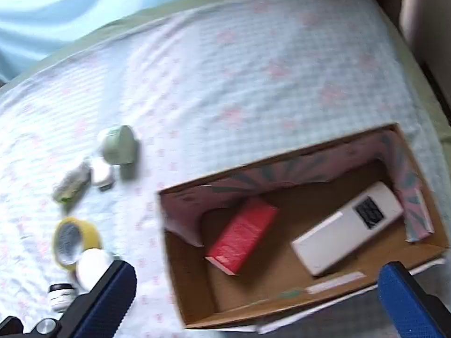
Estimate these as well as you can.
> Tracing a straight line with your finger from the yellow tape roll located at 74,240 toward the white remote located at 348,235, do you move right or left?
right
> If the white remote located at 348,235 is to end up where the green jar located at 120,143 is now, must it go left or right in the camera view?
left
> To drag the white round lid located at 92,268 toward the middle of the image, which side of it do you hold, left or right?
right
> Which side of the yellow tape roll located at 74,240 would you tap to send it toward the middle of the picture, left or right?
left
